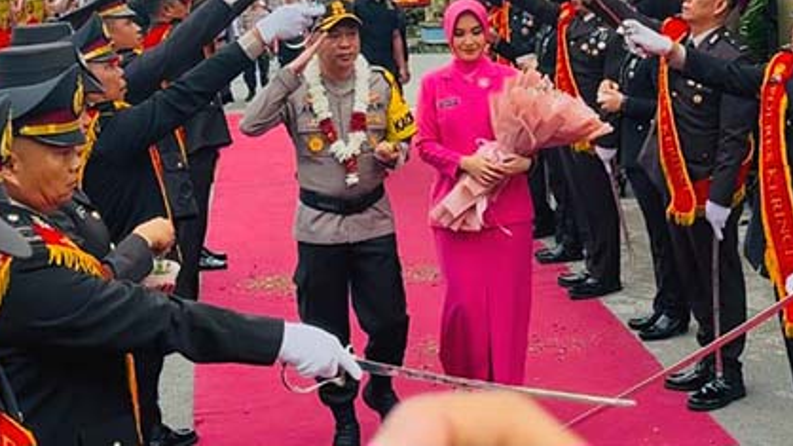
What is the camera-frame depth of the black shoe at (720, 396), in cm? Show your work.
Edges: (687, 408), (743, 380)
Physical span across the view ~ 27.7 cm
Span in the image = sqrt((743 - 687)**2 + (408 - 380)**2) = 63 px
Focal length ~ 1630 px
Distance from the camera = focal length * physical span / span in the image = 1630 * 27.7 / 63 = 716.7 cm
